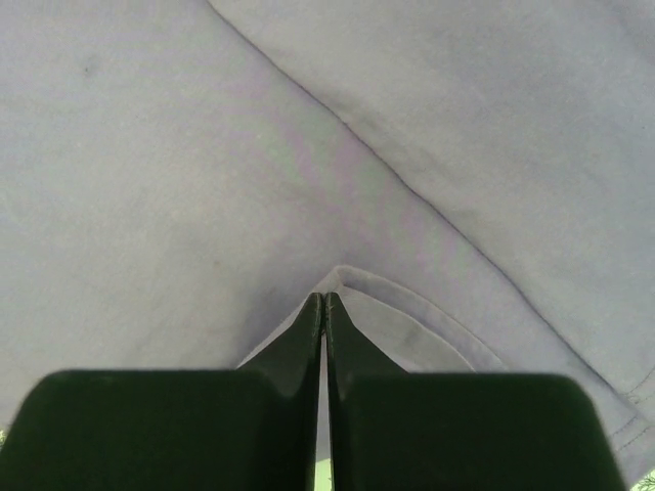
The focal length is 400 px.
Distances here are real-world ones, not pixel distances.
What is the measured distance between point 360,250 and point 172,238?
9.0 cm

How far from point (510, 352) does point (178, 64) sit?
20.2cm

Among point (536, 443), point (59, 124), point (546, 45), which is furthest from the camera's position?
point (59, 124)

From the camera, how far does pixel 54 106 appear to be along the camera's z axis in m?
0.18

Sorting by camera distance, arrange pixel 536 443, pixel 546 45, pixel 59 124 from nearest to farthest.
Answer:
pixel 536 443 → pixel 546 45 → pixel 59 124

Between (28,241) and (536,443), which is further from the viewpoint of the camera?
(28,241)

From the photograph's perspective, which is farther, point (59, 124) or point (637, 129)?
point (59, 124)

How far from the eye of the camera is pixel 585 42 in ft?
0.52

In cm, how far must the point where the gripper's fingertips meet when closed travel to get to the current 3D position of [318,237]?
4.5

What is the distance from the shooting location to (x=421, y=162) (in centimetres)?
17.5

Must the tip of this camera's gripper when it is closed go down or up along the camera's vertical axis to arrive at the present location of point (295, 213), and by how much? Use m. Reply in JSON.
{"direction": "up", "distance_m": 0.036}

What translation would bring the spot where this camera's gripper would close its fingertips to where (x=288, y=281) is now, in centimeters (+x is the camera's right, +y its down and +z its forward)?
(-1.8, -0.4, 4.4)

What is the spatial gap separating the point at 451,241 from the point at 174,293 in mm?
136

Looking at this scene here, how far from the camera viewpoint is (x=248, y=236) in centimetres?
19.0

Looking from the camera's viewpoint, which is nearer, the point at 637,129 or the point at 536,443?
the point at 536,443

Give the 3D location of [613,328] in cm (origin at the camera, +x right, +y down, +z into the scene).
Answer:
(13.3, 3.7, 18.5)

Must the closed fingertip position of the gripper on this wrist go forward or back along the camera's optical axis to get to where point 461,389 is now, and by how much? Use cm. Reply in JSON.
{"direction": "back", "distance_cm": 11.7}

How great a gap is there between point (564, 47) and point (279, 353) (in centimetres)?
16.5

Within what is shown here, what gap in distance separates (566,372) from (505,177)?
10.0 centimetres

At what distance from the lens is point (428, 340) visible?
189 mm

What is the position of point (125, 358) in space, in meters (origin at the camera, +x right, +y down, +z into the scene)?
(-0.106, 0.057, 0.209)

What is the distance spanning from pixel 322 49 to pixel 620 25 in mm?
119

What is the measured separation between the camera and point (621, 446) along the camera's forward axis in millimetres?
198

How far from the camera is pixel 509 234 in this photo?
0.18m

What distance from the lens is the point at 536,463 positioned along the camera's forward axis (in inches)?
1.15

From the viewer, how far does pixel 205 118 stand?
0.18 meters

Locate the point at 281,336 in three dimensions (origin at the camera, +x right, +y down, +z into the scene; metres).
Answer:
(-0.012, 0.022, 0.101)
